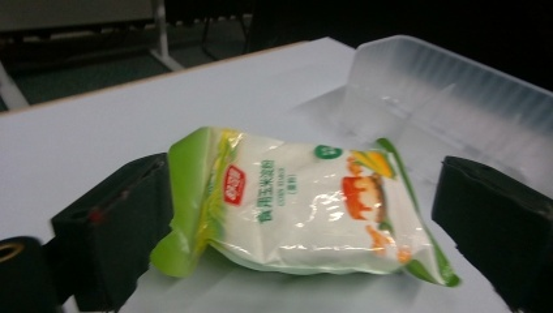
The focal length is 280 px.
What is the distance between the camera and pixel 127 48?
1.772 m

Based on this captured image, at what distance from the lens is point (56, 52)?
158.9 centimetres

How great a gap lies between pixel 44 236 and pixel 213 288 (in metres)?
0.119

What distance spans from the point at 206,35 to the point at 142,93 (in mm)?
2019

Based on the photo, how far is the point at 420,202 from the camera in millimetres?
277

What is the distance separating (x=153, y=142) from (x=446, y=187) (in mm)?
255

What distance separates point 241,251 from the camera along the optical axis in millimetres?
179

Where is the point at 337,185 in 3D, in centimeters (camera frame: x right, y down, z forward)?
(4.7, 2.3, 22.1)

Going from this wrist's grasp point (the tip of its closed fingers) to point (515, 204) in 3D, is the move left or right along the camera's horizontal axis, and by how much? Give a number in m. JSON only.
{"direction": "right", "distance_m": 0.046}

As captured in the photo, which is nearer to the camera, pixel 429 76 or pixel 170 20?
pixel 429 76

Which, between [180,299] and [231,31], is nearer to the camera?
[180,299]

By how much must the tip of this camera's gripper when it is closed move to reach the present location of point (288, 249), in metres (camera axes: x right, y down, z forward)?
(-0.002, 0.053, 0.071)

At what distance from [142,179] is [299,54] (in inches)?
18.97

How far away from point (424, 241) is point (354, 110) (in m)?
0.172

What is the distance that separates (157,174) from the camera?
0.073 metres

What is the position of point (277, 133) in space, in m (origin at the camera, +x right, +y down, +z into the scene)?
(0.001, -0.026, 0.320)

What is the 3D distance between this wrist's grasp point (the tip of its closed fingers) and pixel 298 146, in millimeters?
156

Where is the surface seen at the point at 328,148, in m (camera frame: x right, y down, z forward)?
(0.047, -0.008, 0.261)

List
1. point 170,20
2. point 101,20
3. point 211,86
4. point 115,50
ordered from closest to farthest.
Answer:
point 211,86 < point 101,20 < point 115,50 < point 170,20

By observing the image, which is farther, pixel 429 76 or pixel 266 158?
pixel 429 76

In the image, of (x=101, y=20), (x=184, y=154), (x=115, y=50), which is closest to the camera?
(x=184, y=154)

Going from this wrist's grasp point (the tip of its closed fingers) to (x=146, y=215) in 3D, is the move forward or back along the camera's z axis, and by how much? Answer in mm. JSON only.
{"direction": "back", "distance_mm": 42}

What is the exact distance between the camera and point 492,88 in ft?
1.098

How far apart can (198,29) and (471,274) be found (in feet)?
7.912

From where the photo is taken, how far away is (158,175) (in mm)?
74

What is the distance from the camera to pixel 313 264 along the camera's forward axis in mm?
184

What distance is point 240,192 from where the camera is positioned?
0.220 metres
